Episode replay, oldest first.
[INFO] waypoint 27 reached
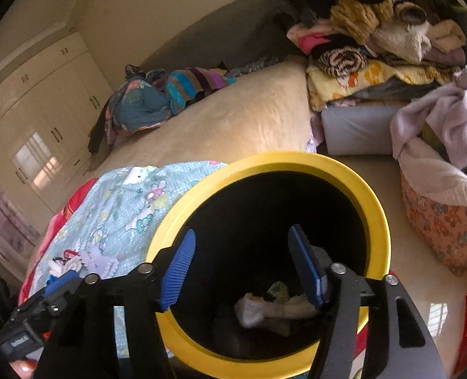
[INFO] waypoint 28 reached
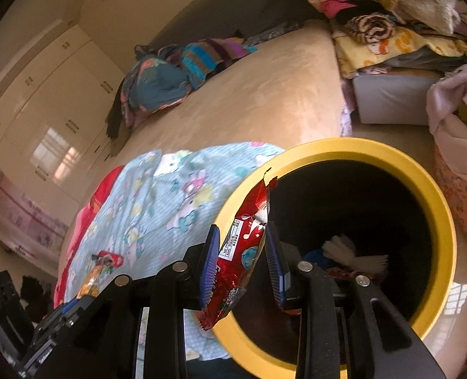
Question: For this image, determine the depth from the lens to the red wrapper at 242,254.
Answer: 108 mm

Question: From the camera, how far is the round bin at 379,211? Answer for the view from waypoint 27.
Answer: 131 mm

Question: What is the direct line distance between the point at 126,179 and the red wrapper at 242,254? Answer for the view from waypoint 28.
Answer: 643 mm

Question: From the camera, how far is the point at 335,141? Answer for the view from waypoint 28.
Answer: 205 mm

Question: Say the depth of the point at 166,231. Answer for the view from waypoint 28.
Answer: 315 mm

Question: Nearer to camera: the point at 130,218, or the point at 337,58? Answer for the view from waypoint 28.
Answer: the point at 130,218

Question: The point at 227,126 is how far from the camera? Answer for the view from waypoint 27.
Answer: 506 mm

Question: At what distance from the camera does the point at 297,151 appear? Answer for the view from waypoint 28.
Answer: 232 mm

